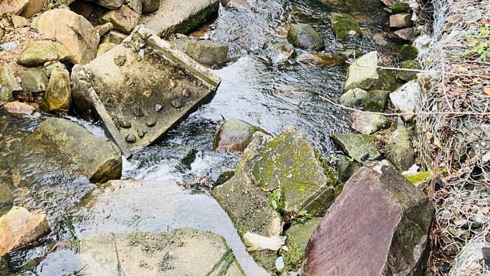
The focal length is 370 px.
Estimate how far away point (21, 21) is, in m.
6.059
